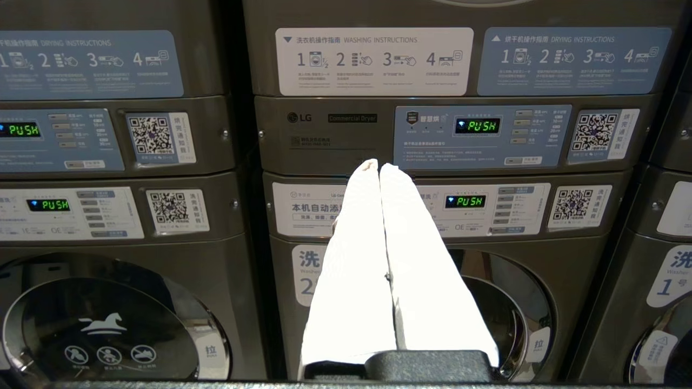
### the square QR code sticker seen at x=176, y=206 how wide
around 3.8 in

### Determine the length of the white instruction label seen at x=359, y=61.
around 11.2 in

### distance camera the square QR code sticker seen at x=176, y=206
around 24.8 in

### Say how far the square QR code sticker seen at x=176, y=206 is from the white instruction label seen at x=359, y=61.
around 15.9 in

